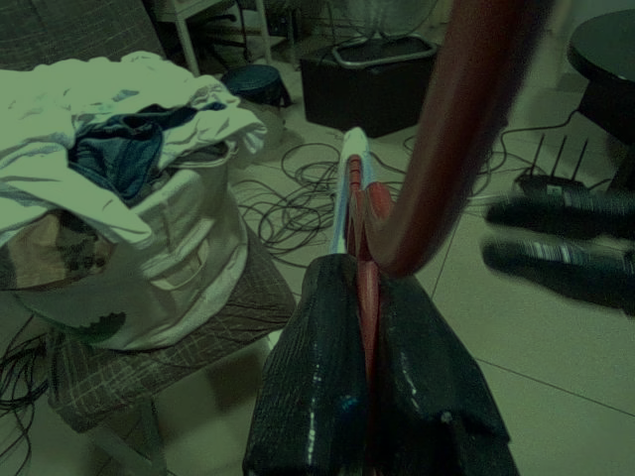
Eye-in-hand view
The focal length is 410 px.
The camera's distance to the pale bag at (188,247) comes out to 57.8 cm.
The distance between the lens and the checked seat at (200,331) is 65.9 cm.
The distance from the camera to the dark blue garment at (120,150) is 46.6 cm.
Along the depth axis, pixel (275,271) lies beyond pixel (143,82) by 22.0 cm.
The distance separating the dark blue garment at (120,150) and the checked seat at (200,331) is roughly 32.3 cm.
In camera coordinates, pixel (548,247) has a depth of 17.4 cm.
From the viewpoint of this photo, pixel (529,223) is 19.3 cm away.
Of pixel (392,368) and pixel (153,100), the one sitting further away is pixel (153,100).
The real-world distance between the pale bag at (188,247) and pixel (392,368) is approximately 55.5 cm.
